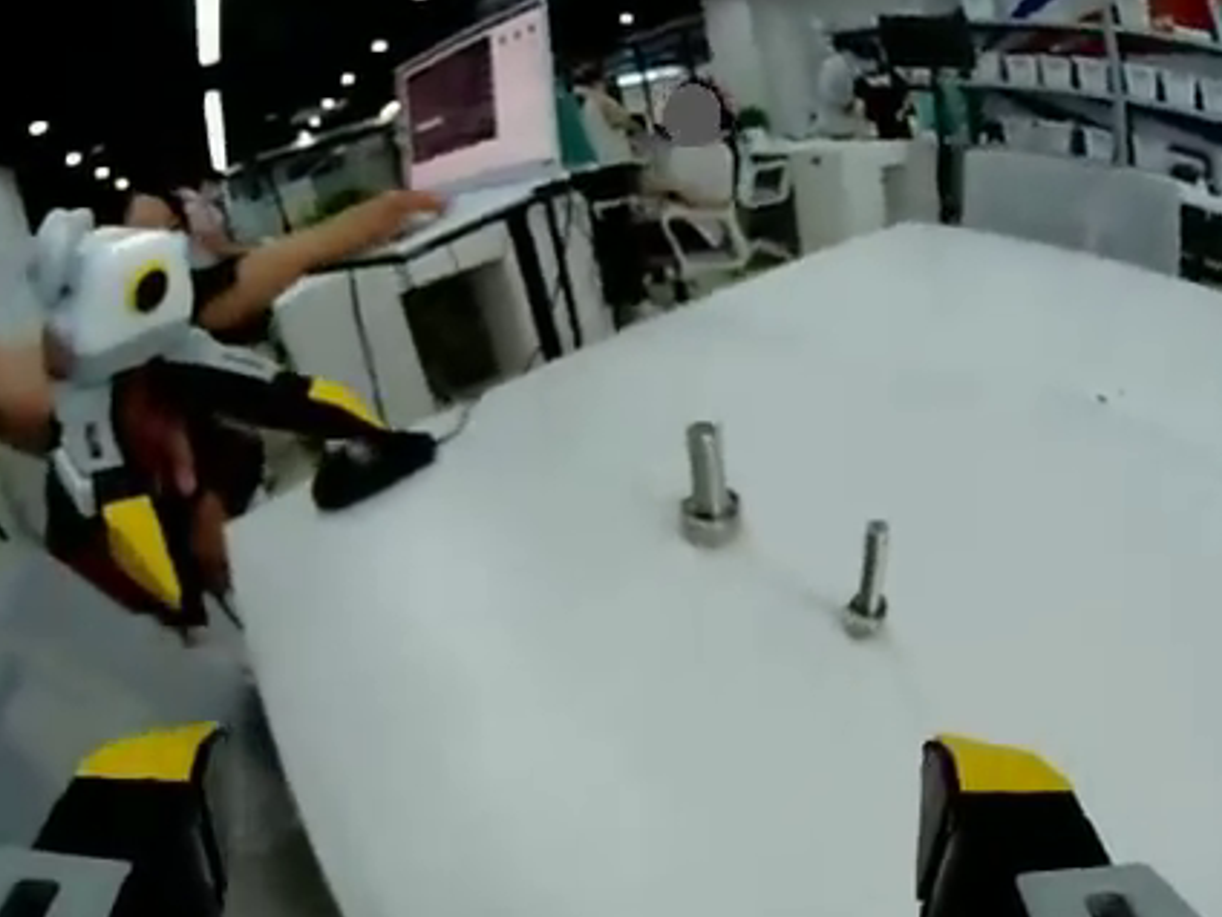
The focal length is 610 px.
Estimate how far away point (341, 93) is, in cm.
381.2
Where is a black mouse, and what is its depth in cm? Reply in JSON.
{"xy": [358, 468], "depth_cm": 47.4}
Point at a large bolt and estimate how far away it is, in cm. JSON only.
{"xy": [710, 508], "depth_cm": 32.6}
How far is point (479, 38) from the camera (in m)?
0.69
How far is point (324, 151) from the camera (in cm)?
391.4
